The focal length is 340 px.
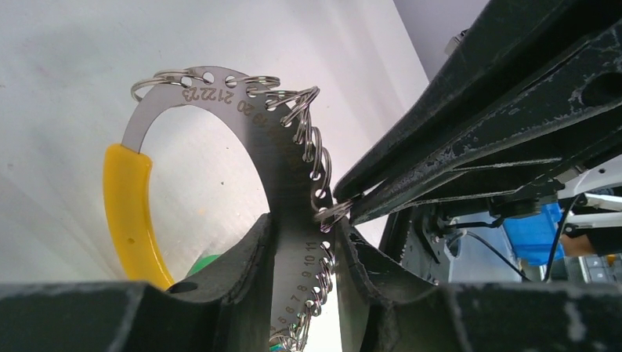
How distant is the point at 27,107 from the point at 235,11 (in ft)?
0.534

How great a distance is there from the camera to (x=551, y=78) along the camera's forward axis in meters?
0.090

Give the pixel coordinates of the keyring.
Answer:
(276,148)

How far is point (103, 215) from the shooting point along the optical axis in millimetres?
150

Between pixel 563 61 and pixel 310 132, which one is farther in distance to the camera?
pixel 310 132

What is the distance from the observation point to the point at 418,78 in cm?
60.0

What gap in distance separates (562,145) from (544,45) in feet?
0.146

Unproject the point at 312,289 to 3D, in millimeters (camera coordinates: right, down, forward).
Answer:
(1, 49, 146)

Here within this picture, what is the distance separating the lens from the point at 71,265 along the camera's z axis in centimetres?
13.6

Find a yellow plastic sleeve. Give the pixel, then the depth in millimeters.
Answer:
(128,211), 138 millimeters

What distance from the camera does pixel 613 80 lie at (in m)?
0.084

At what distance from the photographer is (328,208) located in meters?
0.134

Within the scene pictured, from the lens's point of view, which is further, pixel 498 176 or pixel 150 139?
pixel 150 139

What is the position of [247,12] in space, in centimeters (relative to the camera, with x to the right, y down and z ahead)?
(-5.0, -12.8, 26.7)

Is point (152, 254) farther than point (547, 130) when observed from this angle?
Yes

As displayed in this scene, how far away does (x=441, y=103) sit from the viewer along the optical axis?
104 millimetres

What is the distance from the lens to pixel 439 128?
0.352 feet

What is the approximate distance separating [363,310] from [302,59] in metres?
0.288

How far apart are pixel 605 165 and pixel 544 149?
31.9cm
